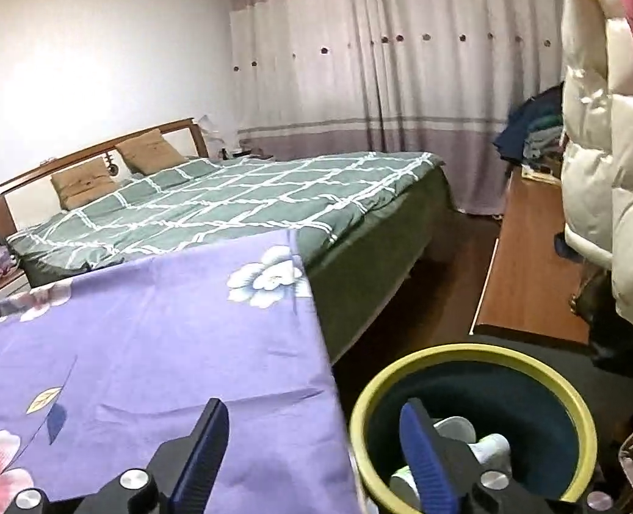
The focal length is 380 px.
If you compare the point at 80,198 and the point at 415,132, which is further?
the point at 415,132

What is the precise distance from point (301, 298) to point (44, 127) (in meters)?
2.630

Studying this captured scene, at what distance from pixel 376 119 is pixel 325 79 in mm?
577

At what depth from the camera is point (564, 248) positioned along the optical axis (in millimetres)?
805

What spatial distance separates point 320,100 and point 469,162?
1.365 m

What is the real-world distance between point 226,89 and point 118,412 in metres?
3.647

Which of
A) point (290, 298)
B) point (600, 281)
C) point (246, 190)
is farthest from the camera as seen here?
point (246, 190)

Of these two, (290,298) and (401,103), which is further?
(401,103)

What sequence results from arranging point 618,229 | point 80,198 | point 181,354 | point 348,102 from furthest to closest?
point 348,102 → point 80,198 → point 181,354 → point 618,229

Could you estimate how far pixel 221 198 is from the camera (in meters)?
1.812

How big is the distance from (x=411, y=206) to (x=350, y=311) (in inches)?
27.10

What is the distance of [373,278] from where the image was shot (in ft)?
4.228

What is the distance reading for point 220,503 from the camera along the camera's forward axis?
19.4cm

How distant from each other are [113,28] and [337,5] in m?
1.825

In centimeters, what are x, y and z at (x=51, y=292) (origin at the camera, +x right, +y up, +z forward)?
(-46.6, -4.4, 54.1)

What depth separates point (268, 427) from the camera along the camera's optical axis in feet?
0.821

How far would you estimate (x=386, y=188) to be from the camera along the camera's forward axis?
1546mm

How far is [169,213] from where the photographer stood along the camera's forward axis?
169.3 cm

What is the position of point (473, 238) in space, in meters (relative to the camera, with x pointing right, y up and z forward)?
(1.072, 0.149, 2.426)

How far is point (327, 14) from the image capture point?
274.4 cm

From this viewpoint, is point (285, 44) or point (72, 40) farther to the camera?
point (285, 44)

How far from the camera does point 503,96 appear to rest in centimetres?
234.1

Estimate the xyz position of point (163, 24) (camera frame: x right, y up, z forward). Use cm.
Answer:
(-130.6, 211.2, 264.7)
